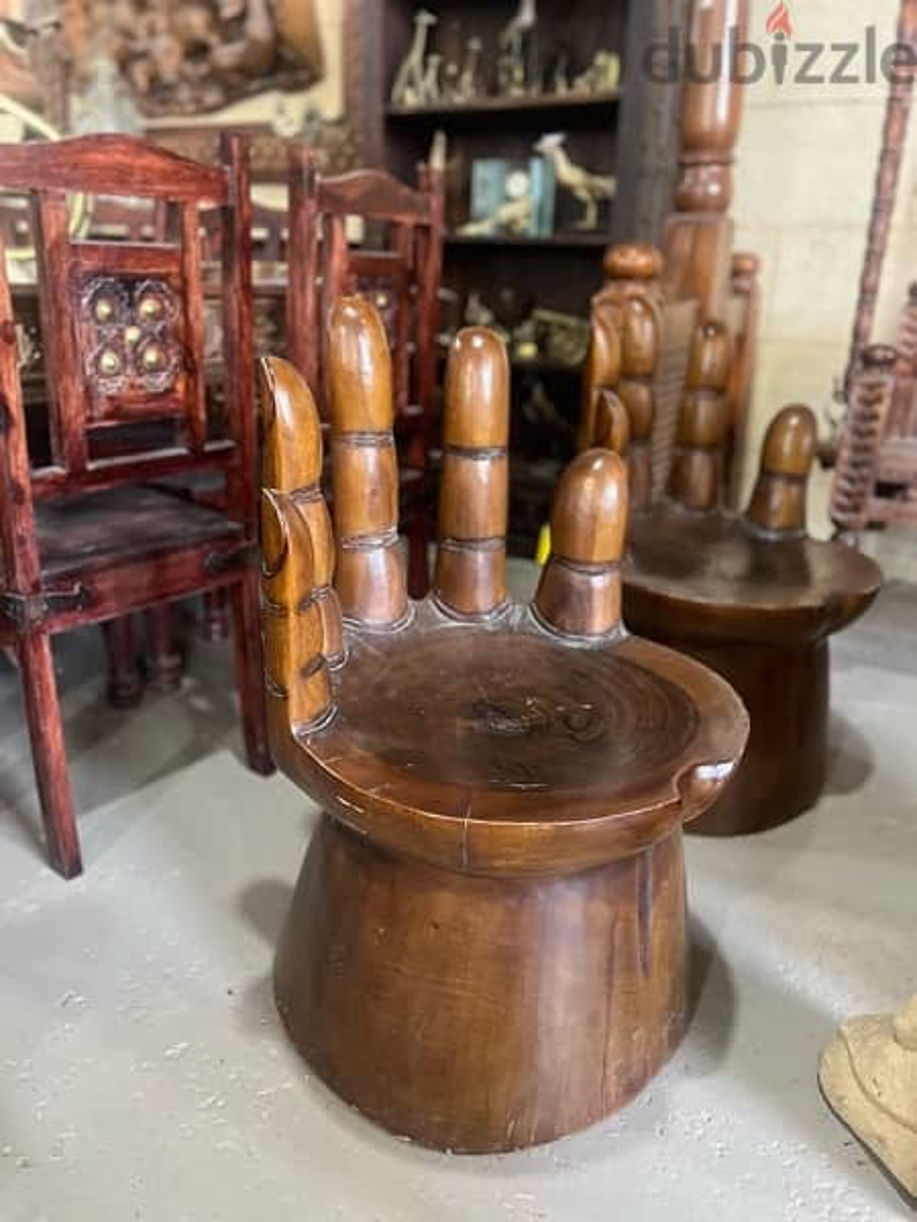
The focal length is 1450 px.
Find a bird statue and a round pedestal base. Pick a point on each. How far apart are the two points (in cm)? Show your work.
Bird statue: at (414, 64), depth ≈ 350.2 cm
Round pedestal base: at (483, 988), depth ≈ 160.4 cm
Gap in the image plane ≈ 174.1 cm
Depth gap = 350.2 − 160.4 = 189.8 cm
Total distance = √(gap in the image plane² + depth gap²) = √(174.1² + 189.8²) = 257.6 cm
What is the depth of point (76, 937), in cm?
194.1
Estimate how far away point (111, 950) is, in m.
1.92
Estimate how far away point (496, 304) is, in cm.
370.8
